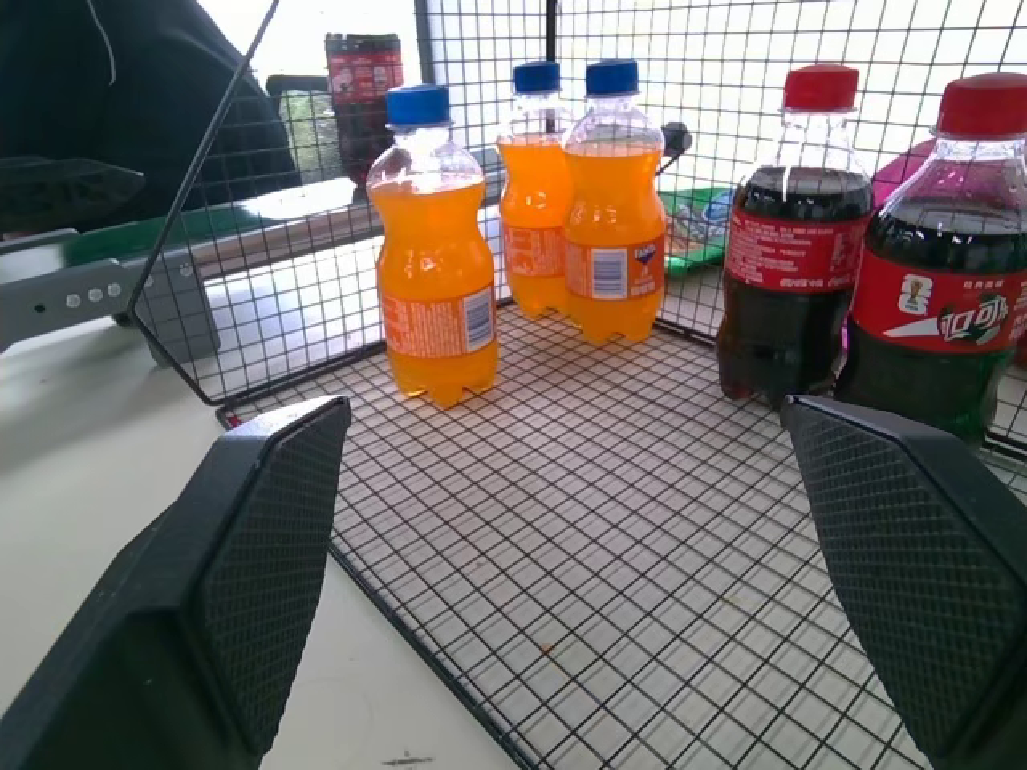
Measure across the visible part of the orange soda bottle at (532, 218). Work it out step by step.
True size ~ 16.2 cm
Edges: (531, 316), (536, 61)
Size in the image = sqrt((536 - 531)**2 + (316 - 61)**2) = 255 px
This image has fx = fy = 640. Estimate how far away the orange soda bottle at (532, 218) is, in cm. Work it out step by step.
Distance from the camera = focal length * true size / size in the image = 640 * 16.2 / 255 = 40.7 cm
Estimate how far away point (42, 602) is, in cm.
24.8
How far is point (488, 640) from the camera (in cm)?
22.0
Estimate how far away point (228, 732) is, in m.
0.064
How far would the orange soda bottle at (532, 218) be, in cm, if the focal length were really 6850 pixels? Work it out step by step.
Distance from the camera = focal length * true size / size in the image = 6850 * 16.2 / 255 = 435.2 cm
